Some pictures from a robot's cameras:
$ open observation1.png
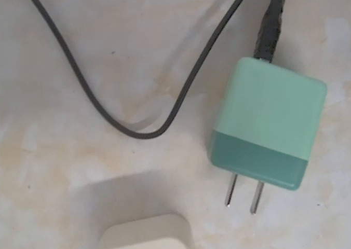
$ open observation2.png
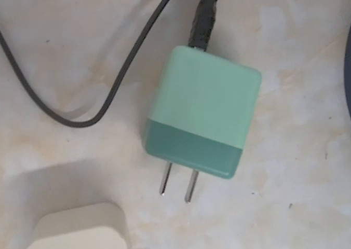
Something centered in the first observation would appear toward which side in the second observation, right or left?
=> Left
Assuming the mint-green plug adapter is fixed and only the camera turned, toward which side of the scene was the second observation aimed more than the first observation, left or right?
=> Right
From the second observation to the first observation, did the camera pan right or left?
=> Left
